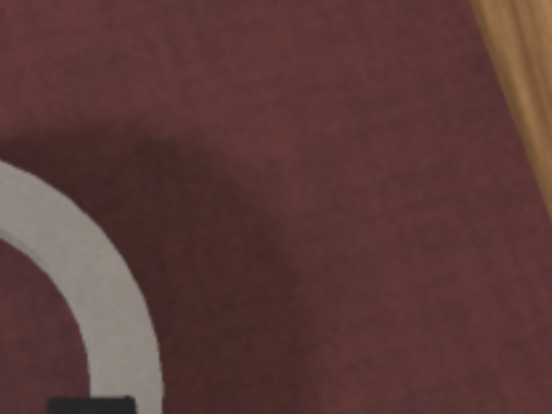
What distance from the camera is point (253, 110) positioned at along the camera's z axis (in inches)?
10.27

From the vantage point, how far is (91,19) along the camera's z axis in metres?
0.25

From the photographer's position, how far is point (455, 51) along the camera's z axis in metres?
0.28

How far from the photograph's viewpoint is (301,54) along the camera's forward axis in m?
0.27

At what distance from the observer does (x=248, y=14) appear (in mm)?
264
